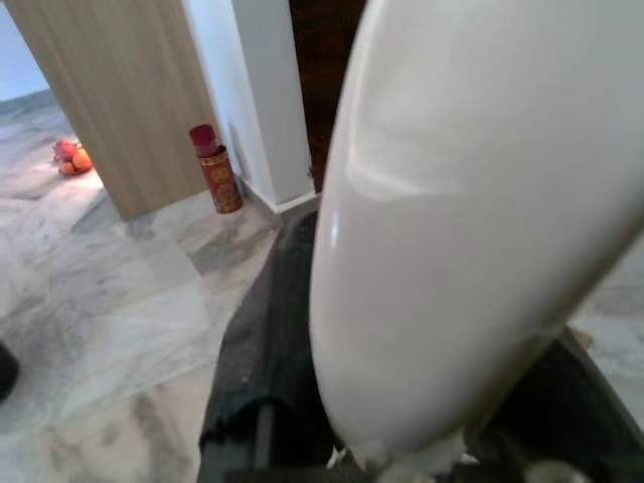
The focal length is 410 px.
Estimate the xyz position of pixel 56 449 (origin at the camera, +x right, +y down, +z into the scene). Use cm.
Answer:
(-57.6, 46.2, 88.2)

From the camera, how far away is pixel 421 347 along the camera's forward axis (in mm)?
64

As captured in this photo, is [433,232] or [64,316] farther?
[64,316]

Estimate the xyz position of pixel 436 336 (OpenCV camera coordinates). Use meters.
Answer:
(0.017, 0.016, 0.063)

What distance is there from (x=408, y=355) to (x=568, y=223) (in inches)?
1.18

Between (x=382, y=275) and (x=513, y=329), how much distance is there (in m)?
0.021

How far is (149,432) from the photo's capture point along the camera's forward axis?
2.910 ft

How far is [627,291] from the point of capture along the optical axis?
1.017m

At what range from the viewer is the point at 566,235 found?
0.054 m

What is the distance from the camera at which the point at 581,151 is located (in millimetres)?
51

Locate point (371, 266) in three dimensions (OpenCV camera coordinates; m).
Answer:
(0.008, 0.005, 0.066)

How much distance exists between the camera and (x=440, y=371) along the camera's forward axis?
64 millimetres

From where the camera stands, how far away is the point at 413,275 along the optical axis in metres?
0.063

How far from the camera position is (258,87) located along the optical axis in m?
1.052

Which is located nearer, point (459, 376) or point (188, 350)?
point (459, 376)

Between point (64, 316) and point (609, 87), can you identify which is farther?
point (64, 316)

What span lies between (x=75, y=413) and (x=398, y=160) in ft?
3.725

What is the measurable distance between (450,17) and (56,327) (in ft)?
4.498

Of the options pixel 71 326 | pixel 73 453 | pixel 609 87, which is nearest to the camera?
pixel 609 87

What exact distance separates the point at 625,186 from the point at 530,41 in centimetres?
2.2

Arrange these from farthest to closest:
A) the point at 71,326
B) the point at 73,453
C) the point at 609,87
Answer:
the point at 71,326 → the point at 73,453 → the point at 609,87

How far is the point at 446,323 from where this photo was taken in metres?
0.063
